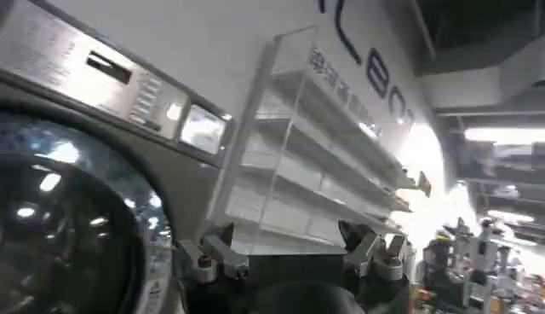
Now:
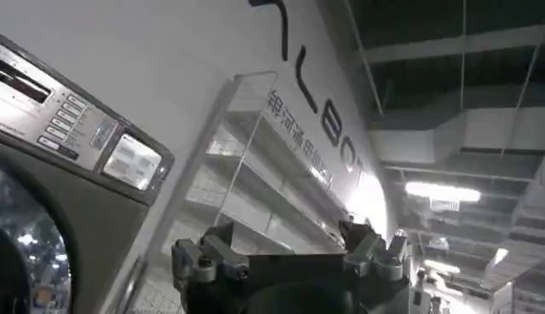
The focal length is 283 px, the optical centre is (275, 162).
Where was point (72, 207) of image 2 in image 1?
[162, 173]
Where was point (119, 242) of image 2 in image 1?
[201, 201]
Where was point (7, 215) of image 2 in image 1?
[118, 182]
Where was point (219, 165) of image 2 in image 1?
[269, 129]
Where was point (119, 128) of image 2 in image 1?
[188, 99]
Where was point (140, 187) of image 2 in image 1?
[211, 151]
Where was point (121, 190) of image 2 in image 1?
[196, 156]
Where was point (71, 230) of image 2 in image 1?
[166, 193]
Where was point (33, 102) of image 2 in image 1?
[121, 84]
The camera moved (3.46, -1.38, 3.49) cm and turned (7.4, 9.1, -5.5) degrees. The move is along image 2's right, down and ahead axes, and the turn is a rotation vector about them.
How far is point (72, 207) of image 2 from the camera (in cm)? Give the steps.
Same point in image 1: (162, 173)
Lens distortion: small
Corrected for the turn = (162, 173) rotated by (-7.4, -9.1, 5.5) degrees = (102, 198)
Disparity in x = 102 - 72 = 30 px
Pixels from centre = 102 - 275 = -173 px
Depth = (focal length × move right - pixels from centre × move ahead) / disparity = (283 × 3.46 - (-173) × 3.49) / 30 = (979.18 - (-603.77)) / 30 = 1582.95 / 30 = 52.8 cm
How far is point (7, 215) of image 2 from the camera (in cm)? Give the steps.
Same point in image 1: (118, 182)
Lens distortion: small
Corrected for the turn = (118, 182) rotated by (-7.4, -9.1, 5.5) degrees = (47, 204)
Disparity in x = 47 - 7 = 40 px
Pixels from centre = 47 - 275 = -228 px
Depth = (focal length × move right - pixels from centre × move ahead) / disparity = (283 × 3.46 - (-228) × 3.49) / 40 = (979.18 - (-795.72)) / 40 = 1774.9 / 40 = 44.4 cm
